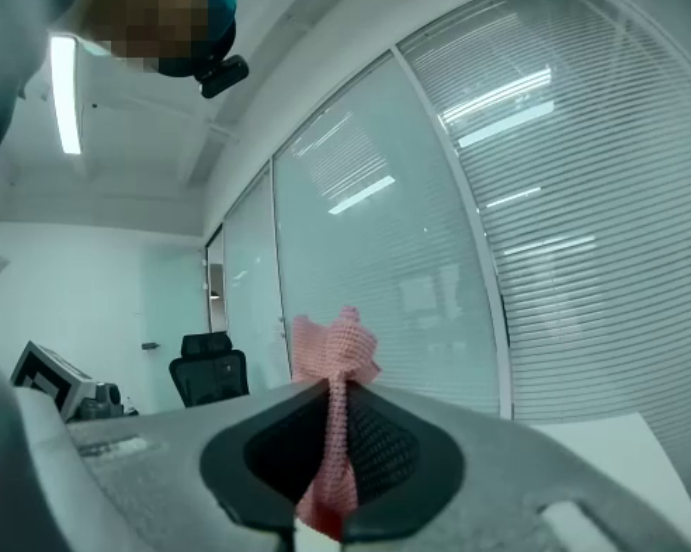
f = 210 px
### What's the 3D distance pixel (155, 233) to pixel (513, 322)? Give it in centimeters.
I get 353.5 centimeters.

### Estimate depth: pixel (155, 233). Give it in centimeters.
Somewhere near 221.2 centimeters.

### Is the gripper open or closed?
The gripper is closed on something it is holding.

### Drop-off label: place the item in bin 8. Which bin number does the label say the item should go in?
Bin 8

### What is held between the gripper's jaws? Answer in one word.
Cloth

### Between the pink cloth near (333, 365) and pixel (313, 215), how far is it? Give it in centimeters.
I get 108.7 centimeters.

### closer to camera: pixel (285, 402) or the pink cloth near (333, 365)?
Pixel (285, 402) is closer to the camera.

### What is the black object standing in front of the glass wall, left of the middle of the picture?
It is a black office chair with a headrest.

